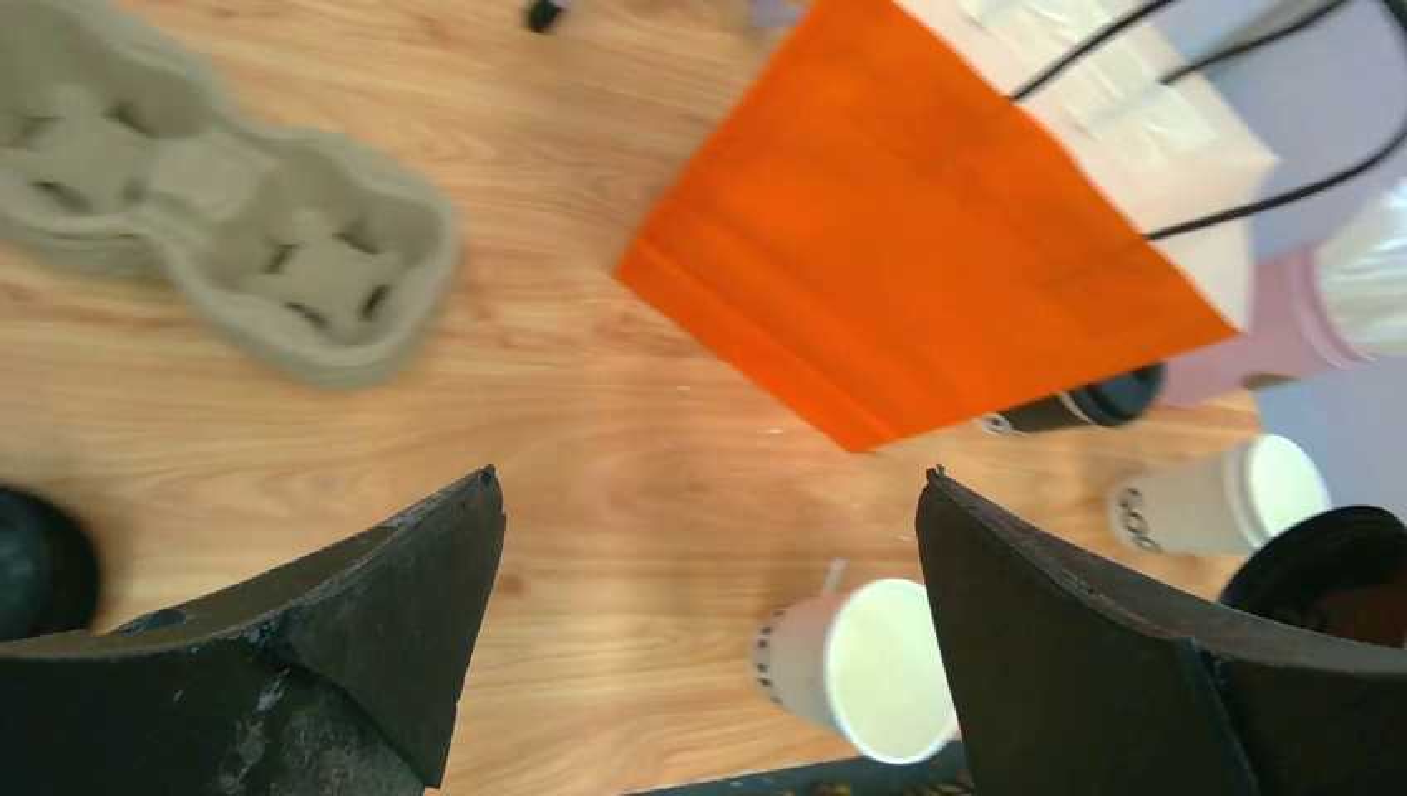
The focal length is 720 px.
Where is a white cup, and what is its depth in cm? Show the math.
Location: (1203, 506)
Edges: (1203, 458), (1233, 552)
Apparent size = sqrt((1233 - 1203)^2 + (552 - 458)^2) = 99 px
True size ≈ 7.1 cm
Distance from the camera = focal length * true size / apparent size = 720 * 7.1 / 99 = 51.6 cm
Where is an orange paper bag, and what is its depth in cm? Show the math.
Location: (901, 244)
Edges: (770, 65), (1156, 361)
Apparent size = sqrt((1156 - 770)^2 + (361 - 65)^2) = 486 px
True size ≈ 20.8 cm
Distance from the camera = focal length * true size / apparent size = 720 * 20.8 / 486 = 30.8 cm
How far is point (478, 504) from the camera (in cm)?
13.1
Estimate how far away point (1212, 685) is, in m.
0.063
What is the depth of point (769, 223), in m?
0.356
